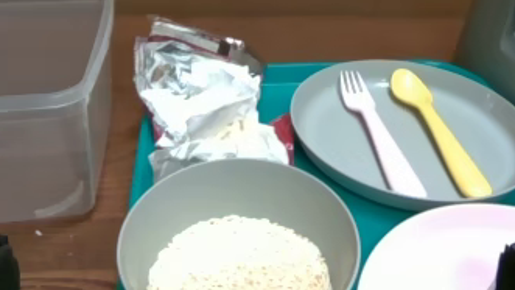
Prompt: left or right to line up w/ the bowl @ x=231, y=187?
Response: To grasp the bowl @ x=231, y=187, the jaws have to slide left.

Prompt: Does the foil wrapper lie left or right of the jaws?
Response: To bring the tool in line with the foil wrapper, nudge it left.

Prompt: At what distance from the camera does the foil wrapper appear? I need it in cm.
Response: From the look of it, the foil wrapper is 38.8 centimetres from the camera.

